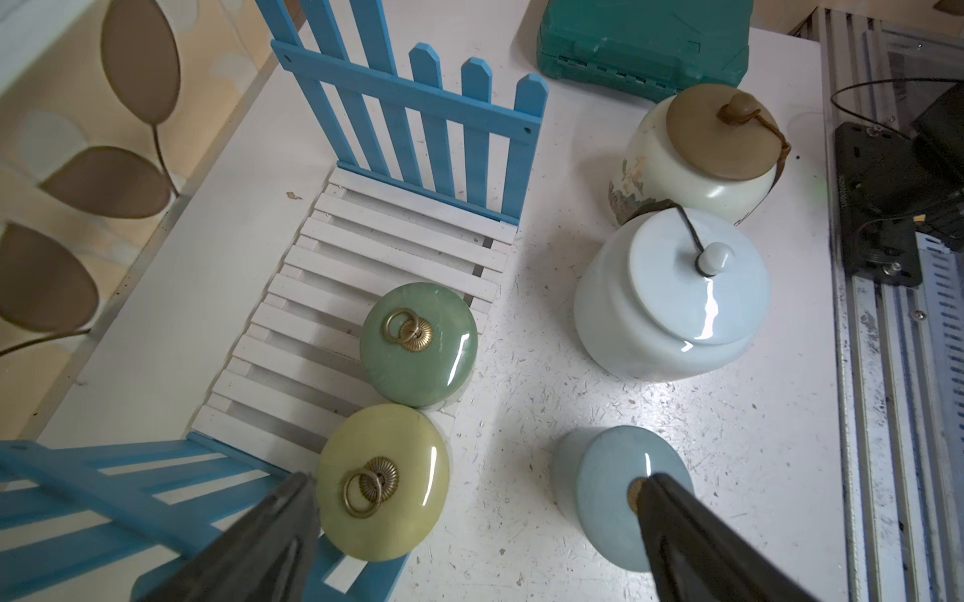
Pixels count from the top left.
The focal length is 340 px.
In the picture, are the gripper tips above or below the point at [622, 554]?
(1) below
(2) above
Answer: (2)
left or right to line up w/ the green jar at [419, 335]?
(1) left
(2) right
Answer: (1)
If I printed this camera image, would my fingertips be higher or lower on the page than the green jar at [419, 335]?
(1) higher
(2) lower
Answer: (2)
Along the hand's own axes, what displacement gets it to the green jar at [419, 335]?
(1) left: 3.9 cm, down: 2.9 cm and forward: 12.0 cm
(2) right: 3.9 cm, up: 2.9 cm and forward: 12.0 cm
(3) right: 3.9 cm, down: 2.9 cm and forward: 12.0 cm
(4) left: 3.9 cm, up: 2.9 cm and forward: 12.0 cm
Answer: (1)
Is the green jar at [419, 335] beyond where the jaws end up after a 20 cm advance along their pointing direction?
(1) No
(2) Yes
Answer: (1)
